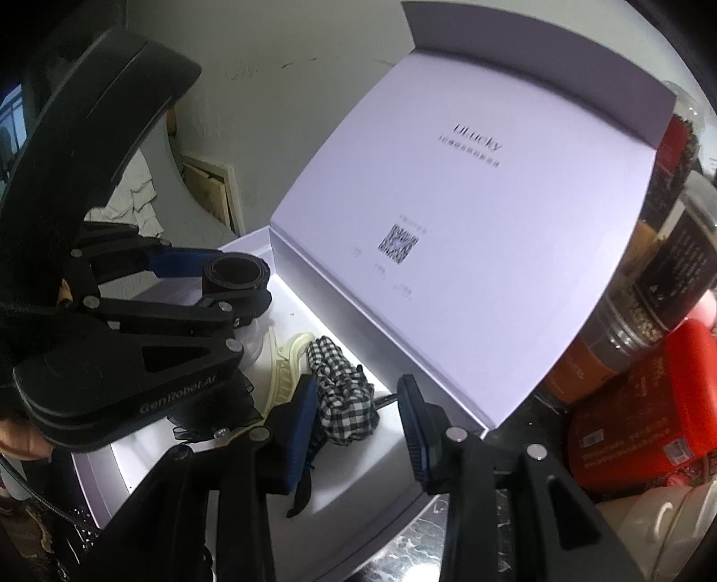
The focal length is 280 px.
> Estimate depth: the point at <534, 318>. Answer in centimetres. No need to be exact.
13 cm
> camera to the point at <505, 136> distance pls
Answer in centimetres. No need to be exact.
14 cm
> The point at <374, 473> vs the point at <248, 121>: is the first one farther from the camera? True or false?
False
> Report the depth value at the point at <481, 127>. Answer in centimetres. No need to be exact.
14 cm
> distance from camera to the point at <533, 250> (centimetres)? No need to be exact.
13 cm
